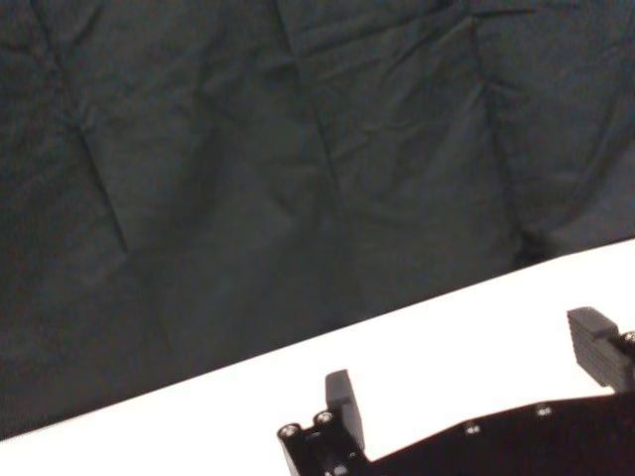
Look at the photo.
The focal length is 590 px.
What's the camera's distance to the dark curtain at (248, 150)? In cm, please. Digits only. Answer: 54.3
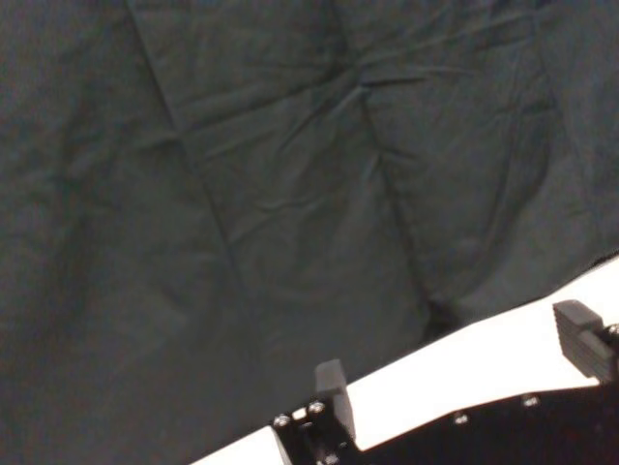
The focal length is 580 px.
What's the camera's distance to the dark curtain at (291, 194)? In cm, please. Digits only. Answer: 49.0
